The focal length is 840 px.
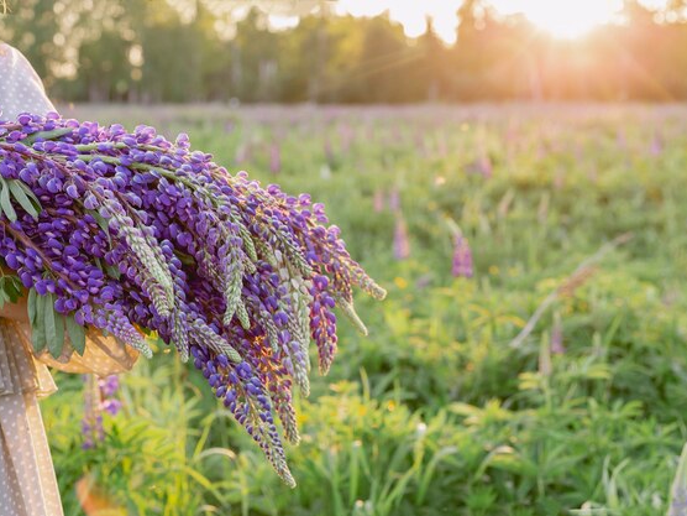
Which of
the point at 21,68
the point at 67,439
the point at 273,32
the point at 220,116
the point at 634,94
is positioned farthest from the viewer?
the point at 273,32

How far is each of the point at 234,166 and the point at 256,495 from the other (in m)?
7.00

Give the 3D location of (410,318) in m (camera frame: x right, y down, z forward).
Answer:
(0.44, 0.40, 5.52)

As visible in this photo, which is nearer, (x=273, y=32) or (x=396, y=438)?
(x=396, y=438)

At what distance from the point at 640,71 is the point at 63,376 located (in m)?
36.8

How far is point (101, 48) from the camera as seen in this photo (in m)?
44.3

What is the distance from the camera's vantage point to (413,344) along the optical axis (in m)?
4.75

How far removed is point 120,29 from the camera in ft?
150

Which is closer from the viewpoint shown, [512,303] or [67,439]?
[67,439]

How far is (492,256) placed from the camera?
715cm

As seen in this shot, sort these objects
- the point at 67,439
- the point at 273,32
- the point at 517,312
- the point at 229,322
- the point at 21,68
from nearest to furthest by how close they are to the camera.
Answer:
the point at 229,322, the point at 21,68, the point at 67,439, the point at 517,312, the point at 273,32

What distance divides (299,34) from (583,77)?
21002mm

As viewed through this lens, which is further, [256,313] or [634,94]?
[634,94]

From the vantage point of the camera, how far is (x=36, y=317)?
1.65 metres

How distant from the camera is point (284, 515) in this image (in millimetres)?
3378

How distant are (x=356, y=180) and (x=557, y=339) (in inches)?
229

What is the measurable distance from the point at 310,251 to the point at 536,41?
37.5 m

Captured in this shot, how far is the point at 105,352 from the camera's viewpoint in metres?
1.93

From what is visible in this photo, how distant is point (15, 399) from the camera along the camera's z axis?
194 cm

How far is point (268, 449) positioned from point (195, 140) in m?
10.6

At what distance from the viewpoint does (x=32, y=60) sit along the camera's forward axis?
36.9 m

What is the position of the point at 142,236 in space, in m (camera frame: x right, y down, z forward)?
(-0.36, -0.04, 1.50)

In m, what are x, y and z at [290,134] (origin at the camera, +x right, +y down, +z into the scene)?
(-0.83, -1.95, 13.22)
